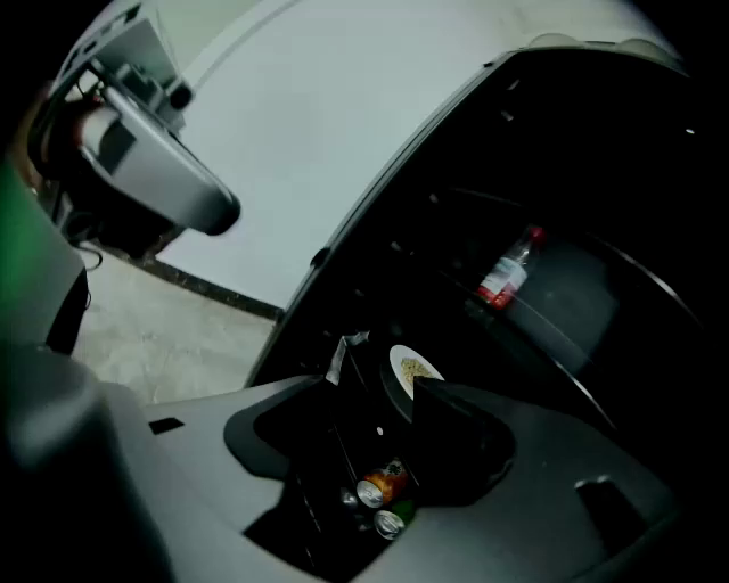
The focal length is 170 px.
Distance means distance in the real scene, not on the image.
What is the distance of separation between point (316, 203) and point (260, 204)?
0.199 meters

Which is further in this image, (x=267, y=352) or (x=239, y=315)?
(x=239, y=315)

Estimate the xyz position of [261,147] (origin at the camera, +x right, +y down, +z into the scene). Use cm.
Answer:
(-33.9, -47.4, 41.3)

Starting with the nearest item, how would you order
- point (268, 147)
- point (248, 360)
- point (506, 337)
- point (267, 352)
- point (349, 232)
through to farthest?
point (349, 232) → point (267, 352) → point (506, 337) → point (268, 147) → point (248, 360)

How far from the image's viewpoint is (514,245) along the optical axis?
10.43 inches

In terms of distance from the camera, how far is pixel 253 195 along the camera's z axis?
0.483 metres

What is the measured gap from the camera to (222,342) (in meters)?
0.500

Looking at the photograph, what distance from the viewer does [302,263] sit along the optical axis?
0.676 meters

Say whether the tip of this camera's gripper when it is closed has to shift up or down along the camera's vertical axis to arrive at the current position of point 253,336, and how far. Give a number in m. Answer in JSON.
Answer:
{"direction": "down", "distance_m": 0.131}

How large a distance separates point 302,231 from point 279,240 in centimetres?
9.3

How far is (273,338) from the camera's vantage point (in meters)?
0.198

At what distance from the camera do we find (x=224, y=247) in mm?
520

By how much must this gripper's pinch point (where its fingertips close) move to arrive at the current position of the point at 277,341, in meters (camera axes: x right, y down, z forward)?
(-0.100, 0.007, 0.087)

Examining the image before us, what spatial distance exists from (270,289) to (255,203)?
0.346m

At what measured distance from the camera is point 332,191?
22.95 inches

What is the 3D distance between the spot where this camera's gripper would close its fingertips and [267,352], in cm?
15.8

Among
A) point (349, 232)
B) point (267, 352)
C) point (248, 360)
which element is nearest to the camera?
point (349, 232)

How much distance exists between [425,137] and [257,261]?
665 mm

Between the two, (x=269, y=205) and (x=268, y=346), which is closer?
(x=268, y=346)

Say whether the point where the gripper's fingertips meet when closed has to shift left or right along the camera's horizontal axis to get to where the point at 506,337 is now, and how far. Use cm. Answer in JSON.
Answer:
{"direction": "right", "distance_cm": 26.0}

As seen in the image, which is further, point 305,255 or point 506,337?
point 305,255

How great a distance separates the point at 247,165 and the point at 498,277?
2.470 ft

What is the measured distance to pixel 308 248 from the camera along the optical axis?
65.6cm

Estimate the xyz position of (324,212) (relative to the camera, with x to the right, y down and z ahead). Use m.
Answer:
(-0.155, -0.302, 0.609)

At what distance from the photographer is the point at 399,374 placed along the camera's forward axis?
209mm

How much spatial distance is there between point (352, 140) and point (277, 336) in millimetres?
689

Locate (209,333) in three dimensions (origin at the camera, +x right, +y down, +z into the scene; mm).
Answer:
(-553, 146, 479)
